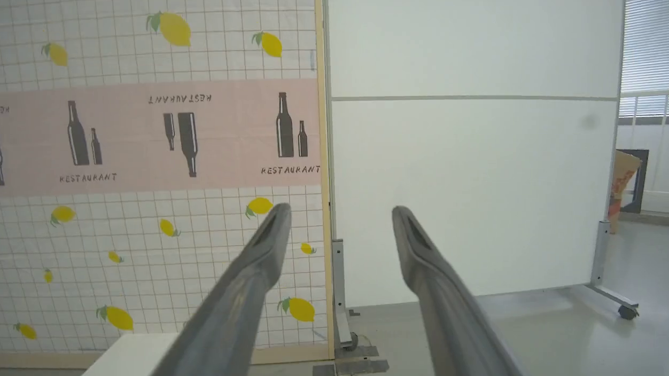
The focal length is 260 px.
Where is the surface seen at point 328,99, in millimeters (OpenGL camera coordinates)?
(-20, 299, -879)

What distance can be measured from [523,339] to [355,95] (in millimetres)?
1058

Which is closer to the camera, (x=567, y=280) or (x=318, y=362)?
(x=318, y=362)

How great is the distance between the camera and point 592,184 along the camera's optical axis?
1010mm

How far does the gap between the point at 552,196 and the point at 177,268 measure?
4.500 ft

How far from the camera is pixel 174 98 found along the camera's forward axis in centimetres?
72.2

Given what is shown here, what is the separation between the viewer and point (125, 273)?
793mm

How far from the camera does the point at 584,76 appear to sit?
3.057 ft

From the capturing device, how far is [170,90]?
71.8 cm

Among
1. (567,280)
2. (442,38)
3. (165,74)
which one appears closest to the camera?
(165,74)

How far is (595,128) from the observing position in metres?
0.972

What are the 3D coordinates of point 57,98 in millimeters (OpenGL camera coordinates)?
(-783, 253, -697)

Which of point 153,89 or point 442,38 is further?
point 442,38

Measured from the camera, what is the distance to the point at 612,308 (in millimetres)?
1021

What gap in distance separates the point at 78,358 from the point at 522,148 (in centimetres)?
174.2

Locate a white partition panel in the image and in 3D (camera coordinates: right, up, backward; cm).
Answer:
(473, 183), at (52.1, 1.5, -98.3)

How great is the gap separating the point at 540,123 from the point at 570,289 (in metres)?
0.805

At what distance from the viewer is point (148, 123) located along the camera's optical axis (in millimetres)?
728
